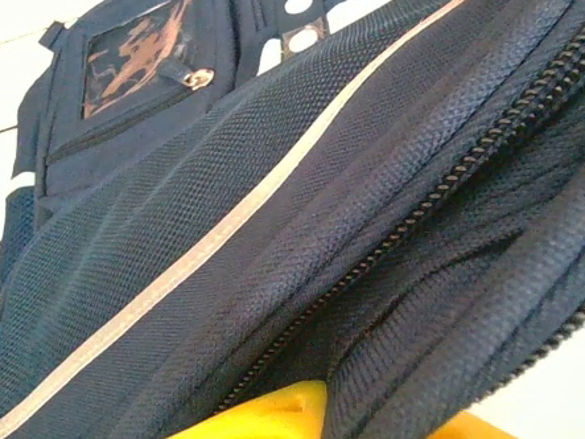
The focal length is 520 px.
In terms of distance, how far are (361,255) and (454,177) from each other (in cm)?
1.7

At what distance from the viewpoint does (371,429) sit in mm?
61

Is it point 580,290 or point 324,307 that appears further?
point 324,307

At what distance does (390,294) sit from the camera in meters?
0.075

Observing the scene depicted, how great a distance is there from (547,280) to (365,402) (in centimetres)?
2.7

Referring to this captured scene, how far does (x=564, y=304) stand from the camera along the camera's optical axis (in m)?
0.056

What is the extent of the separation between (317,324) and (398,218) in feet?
0.070

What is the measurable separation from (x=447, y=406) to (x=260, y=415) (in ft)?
0.097

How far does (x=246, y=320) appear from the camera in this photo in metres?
0.081

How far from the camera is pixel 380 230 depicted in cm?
7.5

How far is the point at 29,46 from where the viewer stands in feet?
1.516

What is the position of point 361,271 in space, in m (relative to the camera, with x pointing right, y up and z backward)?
(0.010, -0.008, -0.077)

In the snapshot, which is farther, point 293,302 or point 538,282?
point 293,302

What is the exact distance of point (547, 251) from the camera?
57mm

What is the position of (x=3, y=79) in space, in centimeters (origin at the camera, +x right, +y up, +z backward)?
(-24.1, 11.7, -45.1)

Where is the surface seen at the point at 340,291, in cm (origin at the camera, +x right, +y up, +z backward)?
(0.7, -1.1, -7.8)

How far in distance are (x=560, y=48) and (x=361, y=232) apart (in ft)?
0.120

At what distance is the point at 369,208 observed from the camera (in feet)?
0.246

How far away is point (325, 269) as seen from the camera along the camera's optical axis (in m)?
0.078

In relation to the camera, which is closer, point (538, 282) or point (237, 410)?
point (538, 282)
